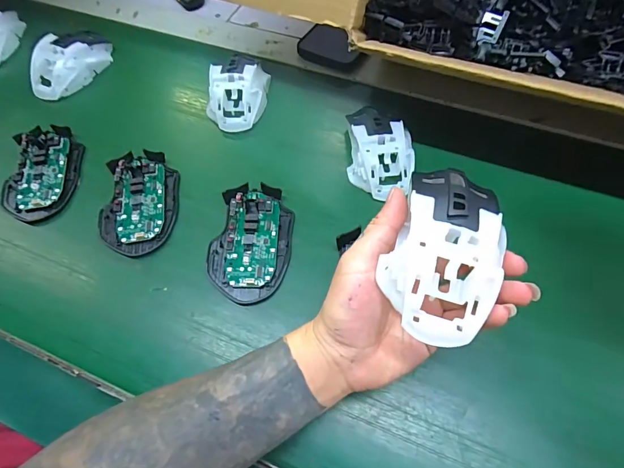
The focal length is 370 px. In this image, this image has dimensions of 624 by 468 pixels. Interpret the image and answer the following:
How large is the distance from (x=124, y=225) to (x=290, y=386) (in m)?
0.23

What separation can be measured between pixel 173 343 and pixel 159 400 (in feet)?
0.27

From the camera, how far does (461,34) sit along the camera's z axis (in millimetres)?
322

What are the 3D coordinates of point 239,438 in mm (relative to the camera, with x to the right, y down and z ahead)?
(-45, 126, 231)

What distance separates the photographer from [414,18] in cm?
31.8

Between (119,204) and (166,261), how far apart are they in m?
0.08

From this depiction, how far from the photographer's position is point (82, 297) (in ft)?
1.12

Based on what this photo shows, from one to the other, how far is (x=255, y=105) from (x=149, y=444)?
338 mm

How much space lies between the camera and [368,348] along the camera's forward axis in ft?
0.77

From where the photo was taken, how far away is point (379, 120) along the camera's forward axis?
380 millimetres

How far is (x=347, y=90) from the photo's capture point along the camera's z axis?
0.48 m

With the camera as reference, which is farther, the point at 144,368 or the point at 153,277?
the point at 153,277

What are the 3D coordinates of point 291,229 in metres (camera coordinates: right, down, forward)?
(-0.019, -0.005, 0.361)

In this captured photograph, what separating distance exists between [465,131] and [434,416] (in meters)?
0.38

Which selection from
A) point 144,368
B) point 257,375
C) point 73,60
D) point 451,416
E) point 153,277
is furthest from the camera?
point 73,60

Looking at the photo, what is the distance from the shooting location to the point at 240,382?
0.24 meters

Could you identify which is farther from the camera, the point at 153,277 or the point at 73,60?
the point at 73,60

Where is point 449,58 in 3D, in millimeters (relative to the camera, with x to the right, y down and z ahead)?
(118, -152, 323)

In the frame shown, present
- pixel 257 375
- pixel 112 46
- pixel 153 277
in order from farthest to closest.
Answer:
pixel 112 46 > pixel 153 277 > pixel 257 375

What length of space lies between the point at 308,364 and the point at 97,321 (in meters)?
0.20

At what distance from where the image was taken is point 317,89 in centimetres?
47.8

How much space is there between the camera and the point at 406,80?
0.45 meters

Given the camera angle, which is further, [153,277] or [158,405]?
[153,277]
